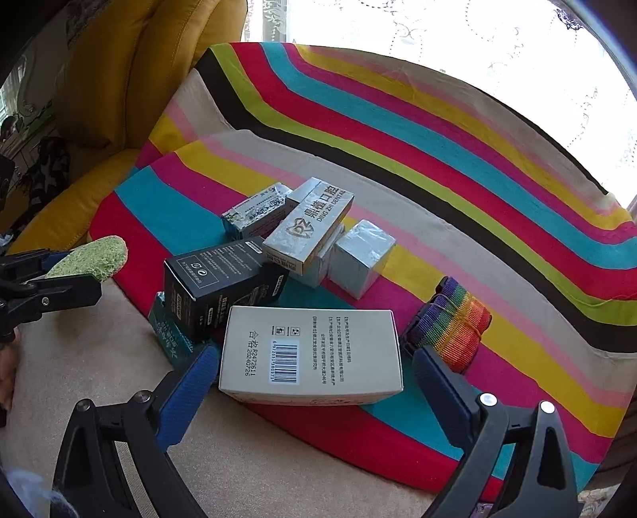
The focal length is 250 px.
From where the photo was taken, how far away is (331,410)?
151mm

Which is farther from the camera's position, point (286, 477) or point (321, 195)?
point (321, 195)

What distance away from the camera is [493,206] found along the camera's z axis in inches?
11.83

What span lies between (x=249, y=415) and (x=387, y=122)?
481 mm

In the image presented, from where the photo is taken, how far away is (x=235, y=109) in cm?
35.1

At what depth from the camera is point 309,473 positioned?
0.123m

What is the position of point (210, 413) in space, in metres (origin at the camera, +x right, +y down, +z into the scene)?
(-0.071, 0.095, 0.140)

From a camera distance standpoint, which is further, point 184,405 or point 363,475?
point 363,475

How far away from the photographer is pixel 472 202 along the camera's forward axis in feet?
0.991

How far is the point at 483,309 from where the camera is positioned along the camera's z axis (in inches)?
6.50

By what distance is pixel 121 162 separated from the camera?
301mm

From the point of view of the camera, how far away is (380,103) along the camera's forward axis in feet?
1.251

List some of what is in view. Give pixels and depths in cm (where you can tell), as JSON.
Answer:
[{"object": "teal packet", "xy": [167, 333], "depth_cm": 13.9}, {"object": "striped blanket", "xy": [438, 140], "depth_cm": 35.4}, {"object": "beige sofa cushion", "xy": [100, 367]}, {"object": "rainbow strap roll", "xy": [452, 323], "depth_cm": 15.8}, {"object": "large white box", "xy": [313, 355], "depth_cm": 12.4}, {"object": "silver dental box", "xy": [315, 223], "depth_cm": 16.2}]

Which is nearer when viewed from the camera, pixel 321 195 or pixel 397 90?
pixel 321 195

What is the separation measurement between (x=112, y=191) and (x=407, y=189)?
0.421m

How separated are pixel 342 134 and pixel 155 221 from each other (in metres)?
0.322

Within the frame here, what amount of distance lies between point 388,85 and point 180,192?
1.454 feet

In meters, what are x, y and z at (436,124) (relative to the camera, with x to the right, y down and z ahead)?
(0.233, -0.287, 0.356)
